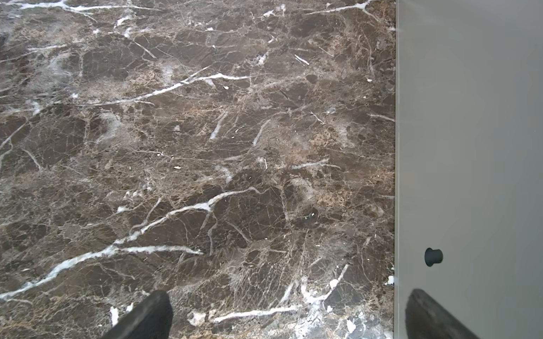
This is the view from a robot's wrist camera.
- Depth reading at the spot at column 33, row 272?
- 9.7 in or so.
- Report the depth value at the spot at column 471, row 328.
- That's 5.7 in.
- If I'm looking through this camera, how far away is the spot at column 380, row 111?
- The depth is 12.6 in.
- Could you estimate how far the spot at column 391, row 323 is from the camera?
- It's roughly 9.1 in from the lens.
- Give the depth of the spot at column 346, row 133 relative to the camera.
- Depth: 12.1 in.
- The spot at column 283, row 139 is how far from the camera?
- I'd say 11.9 in.
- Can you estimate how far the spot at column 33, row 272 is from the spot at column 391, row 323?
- Looks like 14.0 in.
